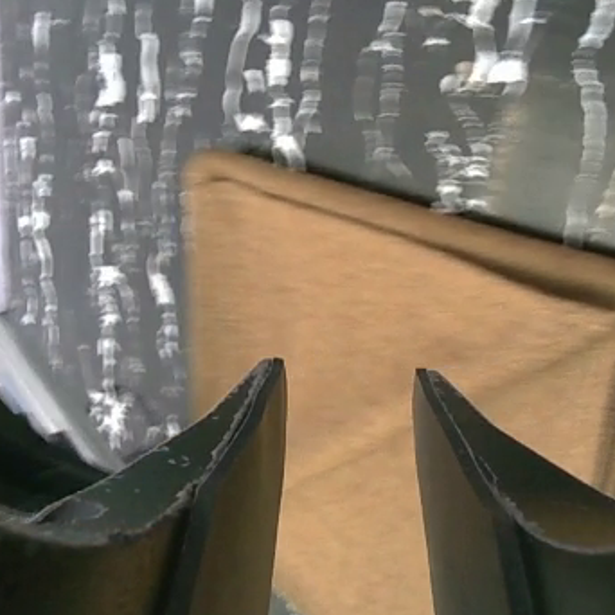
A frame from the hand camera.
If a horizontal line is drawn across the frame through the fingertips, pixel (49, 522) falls below it.
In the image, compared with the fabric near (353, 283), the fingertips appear lower.
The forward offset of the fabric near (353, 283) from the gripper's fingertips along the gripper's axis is 11 centimetres.
